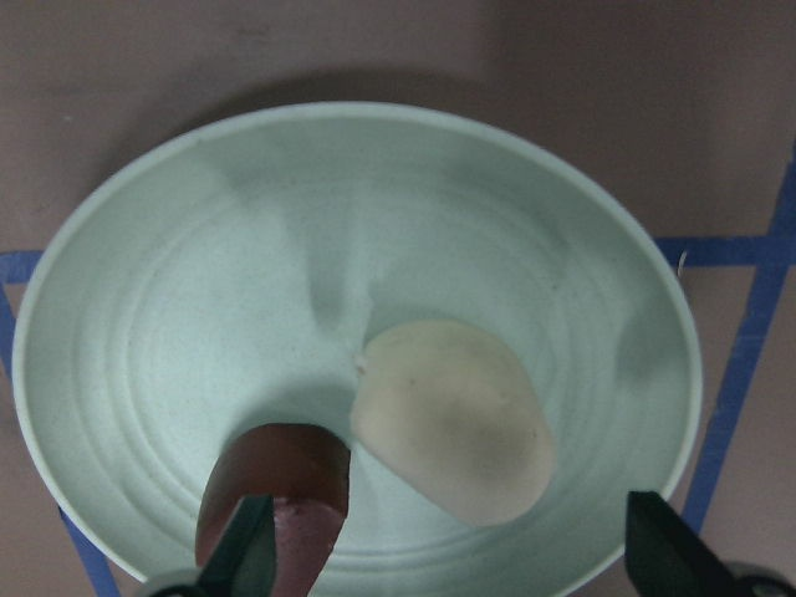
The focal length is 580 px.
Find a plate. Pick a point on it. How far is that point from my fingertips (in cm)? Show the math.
Where the fingertips would meet: pixel (445, 507), depth ≈ 16.0 cm
Plate: pixel (203, 305), depth ≈ 17.3 cm
Ahead = object depth - fingertip depth = 17.3 - 16.0 = 1.3 cm
Right of the fingertips ≈ -7.2 cm
Down from the fingertips ≈ -5.6 cm
Straight-line distance = sqrt(ahead^2 + right^2 + down^2) = sqrt(1.3^2 + (-7.2)^2 + (-5.6)^2) = 9.2 cm
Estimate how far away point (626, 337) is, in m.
0.172
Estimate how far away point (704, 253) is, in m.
0.171
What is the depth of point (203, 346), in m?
0.180
